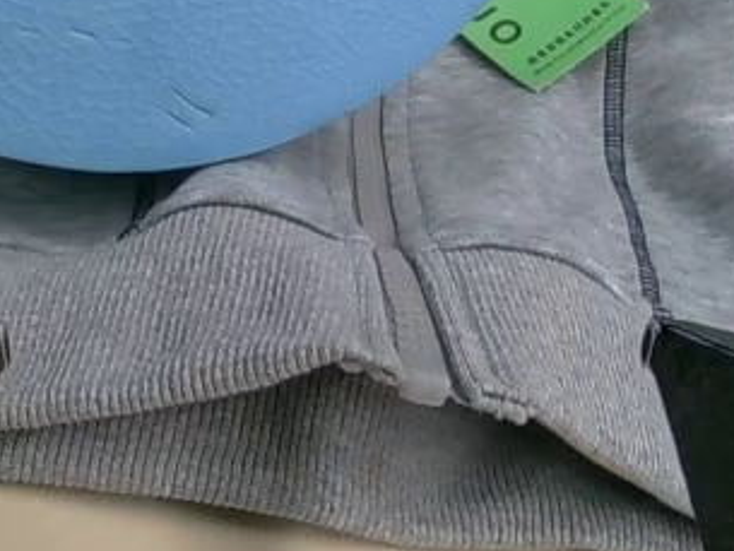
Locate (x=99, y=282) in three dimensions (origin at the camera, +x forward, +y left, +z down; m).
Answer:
(0.144, 0.041, 0.001)

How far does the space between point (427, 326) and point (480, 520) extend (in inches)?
1.25

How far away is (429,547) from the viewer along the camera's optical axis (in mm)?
151

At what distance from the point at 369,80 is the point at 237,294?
51 mm

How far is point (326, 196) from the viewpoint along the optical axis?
0.568 ft

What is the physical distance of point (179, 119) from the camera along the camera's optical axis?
0.16m

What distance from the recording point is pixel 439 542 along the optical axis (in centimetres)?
15.1

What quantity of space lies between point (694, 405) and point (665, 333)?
10 mm

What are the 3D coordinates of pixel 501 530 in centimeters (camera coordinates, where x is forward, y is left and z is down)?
(15.3, -2.1, 4.0)

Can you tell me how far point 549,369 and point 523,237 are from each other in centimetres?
3.3

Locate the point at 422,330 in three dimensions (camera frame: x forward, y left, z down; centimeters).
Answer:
(15.3, -0.9, 0.9)

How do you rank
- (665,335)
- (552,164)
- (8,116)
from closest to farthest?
(665,335)
(8,116)
(552,164)

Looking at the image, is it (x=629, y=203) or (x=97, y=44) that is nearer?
(x=97, y=44)

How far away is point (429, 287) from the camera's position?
6.31 inches

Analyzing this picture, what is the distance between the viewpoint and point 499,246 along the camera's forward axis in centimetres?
17.6

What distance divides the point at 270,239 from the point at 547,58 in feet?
0.35

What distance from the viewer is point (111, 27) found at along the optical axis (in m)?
0.15

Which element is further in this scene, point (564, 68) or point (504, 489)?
point (564, 68)

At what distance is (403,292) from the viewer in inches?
6.23

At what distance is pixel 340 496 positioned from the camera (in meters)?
0.15

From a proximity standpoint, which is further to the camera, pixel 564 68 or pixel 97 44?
pixel 564 68

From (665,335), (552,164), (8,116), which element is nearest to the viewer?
(665,335)

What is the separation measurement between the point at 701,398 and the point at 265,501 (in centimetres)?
7.1
